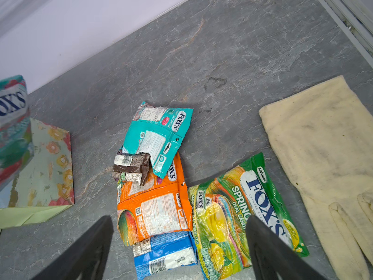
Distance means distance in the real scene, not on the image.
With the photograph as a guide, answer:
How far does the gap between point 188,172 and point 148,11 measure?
49.4 centimetres

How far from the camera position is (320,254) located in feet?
0.72

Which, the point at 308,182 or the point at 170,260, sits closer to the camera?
the point at 308,182

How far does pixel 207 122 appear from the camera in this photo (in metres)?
0.32

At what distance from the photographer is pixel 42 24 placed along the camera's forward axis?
1.504ft

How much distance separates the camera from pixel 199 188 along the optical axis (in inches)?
10.70

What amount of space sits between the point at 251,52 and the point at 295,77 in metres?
0.10

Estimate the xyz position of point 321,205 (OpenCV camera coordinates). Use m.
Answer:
(0.183, 0.084, 0.227)

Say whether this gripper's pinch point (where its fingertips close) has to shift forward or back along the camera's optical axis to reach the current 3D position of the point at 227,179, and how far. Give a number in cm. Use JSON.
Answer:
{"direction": "forward", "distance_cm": 16.1}

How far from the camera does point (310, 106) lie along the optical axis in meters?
0.26

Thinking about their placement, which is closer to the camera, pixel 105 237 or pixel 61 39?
pixel 105 237

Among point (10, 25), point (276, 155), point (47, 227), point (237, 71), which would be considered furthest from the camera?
point (10, 25)

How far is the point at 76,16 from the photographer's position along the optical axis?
45.7cm

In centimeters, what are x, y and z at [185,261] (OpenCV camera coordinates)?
(-0.2, 18.1, 25.8)

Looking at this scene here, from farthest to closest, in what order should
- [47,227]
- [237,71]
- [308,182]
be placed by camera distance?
[47,227]
[237,71]
[308,182]

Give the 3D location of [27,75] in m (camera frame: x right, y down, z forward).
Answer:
(-0.640, -0.244, 0.591)

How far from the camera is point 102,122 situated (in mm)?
429

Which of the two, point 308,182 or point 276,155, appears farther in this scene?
point 276,155

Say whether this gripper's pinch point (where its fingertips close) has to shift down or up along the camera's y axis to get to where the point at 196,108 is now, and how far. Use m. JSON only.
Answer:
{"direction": "up", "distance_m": 0.113}

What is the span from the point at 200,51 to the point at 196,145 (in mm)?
221

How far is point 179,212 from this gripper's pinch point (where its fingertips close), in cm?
18.2

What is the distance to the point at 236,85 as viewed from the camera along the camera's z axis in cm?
32.7

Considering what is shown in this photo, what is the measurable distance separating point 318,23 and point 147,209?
0.45 m

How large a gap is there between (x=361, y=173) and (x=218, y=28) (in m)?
0.37

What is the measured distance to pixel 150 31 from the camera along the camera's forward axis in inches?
18.48

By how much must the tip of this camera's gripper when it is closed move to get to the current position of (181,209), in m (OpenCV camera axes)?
(-0.003, 0.062, 0.173)

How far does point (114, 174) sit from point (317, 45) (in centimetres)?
46.0
